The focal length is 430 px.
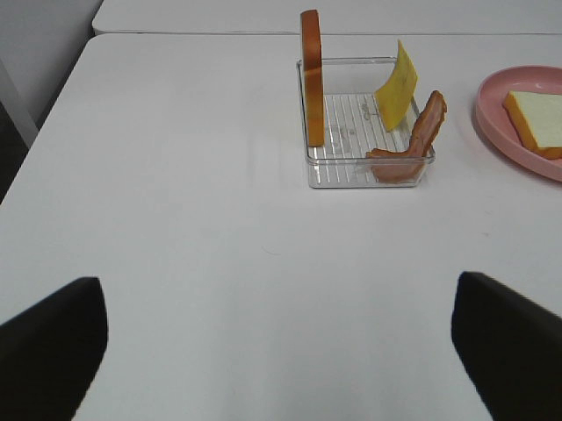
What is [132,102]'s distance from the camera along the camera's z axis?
57.3 centimetres

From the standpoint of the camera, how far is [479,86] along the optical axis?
0.562 metres

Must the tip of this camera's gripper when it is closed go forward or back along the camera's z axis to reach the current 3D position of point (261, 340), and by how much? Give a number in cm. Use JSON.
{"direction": "forward", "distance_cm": 24.2}

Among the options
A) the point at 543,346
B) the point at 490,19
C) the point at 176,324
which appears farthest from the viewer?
the point at 490,19

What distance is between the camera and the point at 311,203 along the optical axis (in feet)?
1.522

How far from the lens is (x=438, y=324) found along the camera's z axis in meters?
0.374

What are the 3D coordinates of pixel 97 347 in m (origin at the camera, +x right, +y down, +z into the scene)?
(-0.047, 0.041, 0.115)

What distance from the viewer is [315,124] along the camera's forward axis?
0.498m

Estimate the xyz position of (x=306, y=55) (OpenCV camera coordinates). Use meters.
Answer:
(0.028, -0.140, 0.449)

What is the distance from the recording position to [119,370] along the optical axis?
345mm

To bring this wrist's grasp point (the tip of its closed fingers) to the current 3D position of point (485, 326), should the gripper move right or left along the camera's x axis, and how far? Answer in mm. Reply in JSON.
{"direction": "right", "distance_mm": 50}

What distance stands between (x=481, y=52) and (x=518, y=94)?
0.471ft

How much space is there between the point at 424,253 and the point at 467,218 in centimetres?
7.0

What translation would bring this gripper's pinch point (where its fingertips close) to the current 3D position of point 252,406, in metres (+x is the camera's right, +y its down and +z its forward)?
(-0.020, 0.130, 0.208)

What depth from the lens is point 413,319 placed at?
0.377 meters

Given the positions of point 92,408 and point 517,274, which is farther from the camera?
point 517,274

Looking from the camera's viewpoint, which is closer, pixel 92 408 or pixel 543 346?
pixel 543 346

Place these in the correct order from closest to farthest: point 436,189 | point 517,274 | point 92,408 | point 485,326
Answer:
point 485,326
point 92,408
point 517,274
point 436,189

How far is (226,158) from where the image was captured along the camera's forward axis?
0.507m

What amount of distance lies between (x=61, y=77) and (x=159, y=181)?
0.943 feet

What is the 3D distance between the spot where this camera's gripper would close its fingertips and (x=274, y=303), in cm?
27.3

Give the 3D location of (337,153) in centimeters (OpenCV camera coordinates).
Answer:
(7.0, -4.6, 51.6)

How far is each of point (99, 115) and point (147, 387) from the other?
35.2 cm

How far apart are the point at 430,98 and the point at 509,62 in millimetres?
282

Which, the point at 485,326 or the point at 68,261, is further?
the point at 68,261

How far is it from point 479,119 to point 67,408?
544mm

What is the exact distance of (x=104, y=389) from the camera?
1.100 ft
